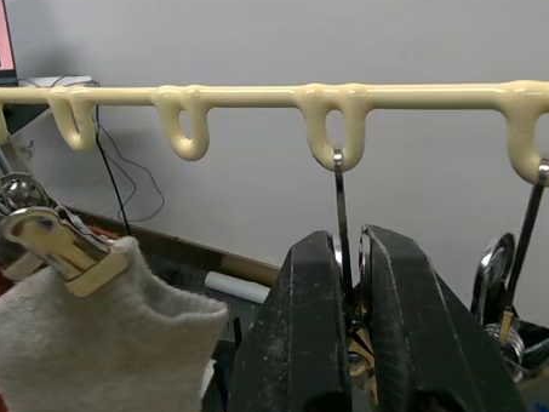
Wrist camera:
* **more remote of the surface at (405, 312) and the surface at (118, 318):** the surface at (118, 318)
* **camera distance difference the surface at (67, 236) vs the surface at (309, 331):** 0.07 metres
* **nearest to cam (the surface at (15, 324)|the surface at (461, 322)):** the surface at (461, 322)
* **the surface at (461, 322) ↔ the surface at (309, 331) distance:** 0.02 metres
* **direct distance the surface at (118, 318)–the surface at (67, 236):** 0.03 metres
